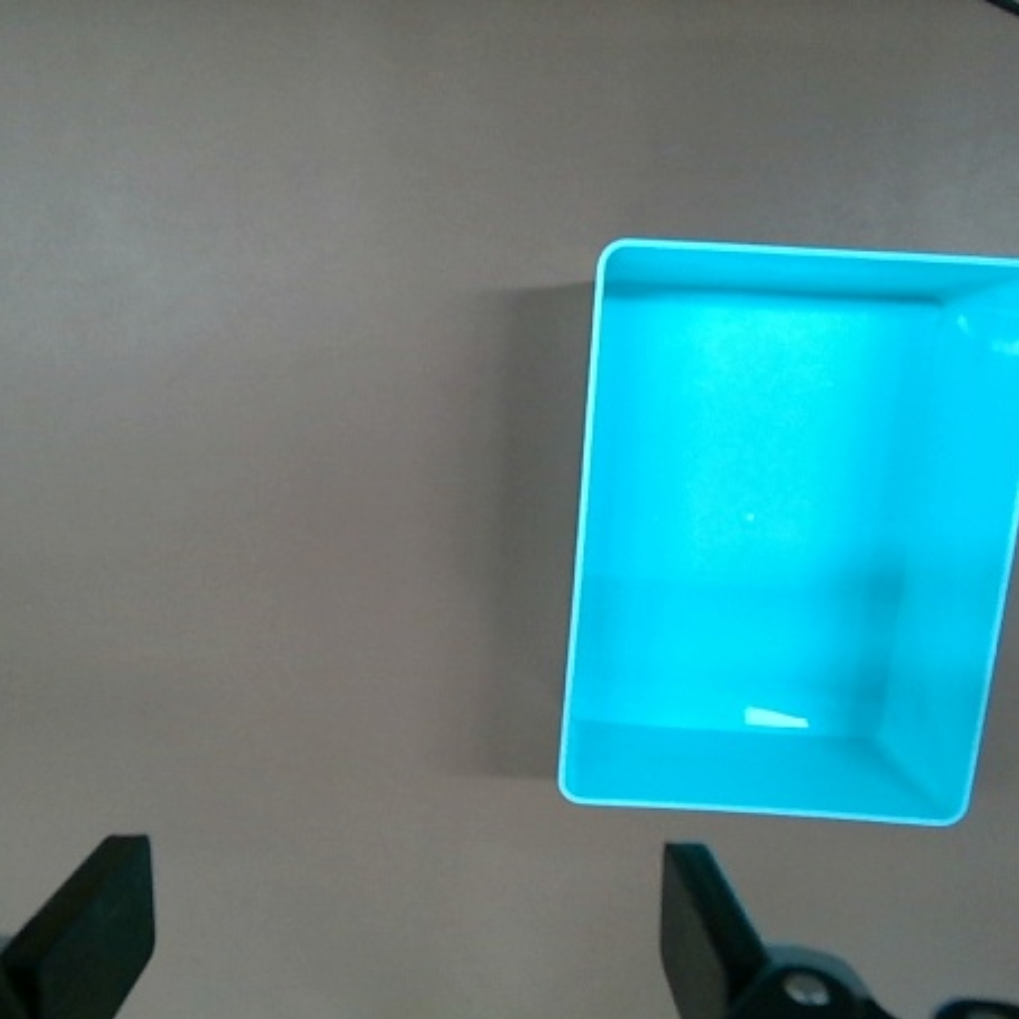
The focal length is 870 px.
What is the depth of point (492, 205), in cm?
54.5
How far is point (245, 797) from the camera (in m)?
0.633
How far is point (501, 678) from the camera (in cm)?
60.7
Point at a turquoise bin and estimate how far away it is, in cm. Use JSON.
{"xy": [813, 416], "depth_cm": 56.2}
